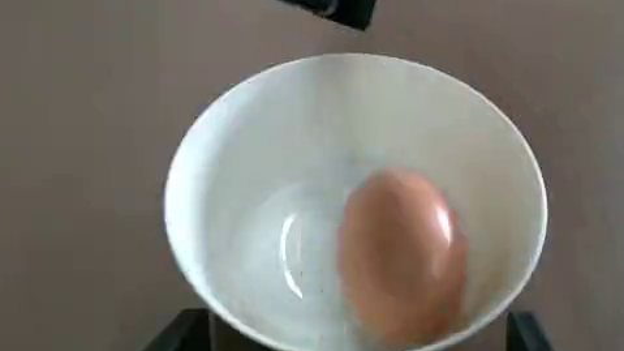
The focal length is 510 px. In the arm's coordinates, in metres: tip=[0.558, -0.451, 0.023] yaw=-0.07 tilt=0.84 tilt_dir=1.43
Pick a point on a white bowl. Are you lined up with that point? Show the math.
White bowl: pixel (249, 212)
Spot straight below the gripper: (360, 327)
Gap right in the image ≈ -0.041 m
Gap up in the image ≈ 0.035 m
Image right, in the arm's axes = (cos(yaw), sin(yaw)) = (cos(-0.07), sin(-0.07)) = (0.998, -0.070)
Image up, in the arm's axes = (-sin(yaw), cos(yaw)) = (0.070, 0.998)
Move = gap right × image right + gap up × image up = -0.041 × (0.998, -0.070) + 0.035 × (0.070, 0.998) = (-0.038, 0.038) m
Goal = tip + move = (0.558, -0.451) + (-0.038, 0.038) = (0.520, -0.413) m
Length of the move = √((-0.038)² + 0.038²) = 0.054 m
Lined up (within 0.02 m)? 0.054 ≥ 0.02, so no
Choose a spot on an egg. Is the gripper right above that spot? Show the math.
Egg: pixel (400, 257)
Spot straight below the gripper: (360, 327)
Gap right in the image ≈ 0.012 m
Gap up in the image ≈ 0.019 m
Image right, in the arm's axes = (cos(yaw), sin(yaw)) = (cos(-0.07), sin(-0.07)) = (0.998, -0.070)
Image up, in the arm's axes = (-sin(yaw), cos(yaw)) = (0.070, 0.998)
Move = gap right × image right + gap up × image up = 0.012 × (0.998, -0.070) + 0.019 × (0.070, 0.998) = (0.013, 0.018) m
Goal = tip + move = (0.558, -0.451) + (0.013, 0.018) = (0.571, -0.433) m
Length of the move = √(0.013² + 0.018²) = 0.022 m
Lined up (within 0.02 m)? 0.022 ≥ 0.02, so no
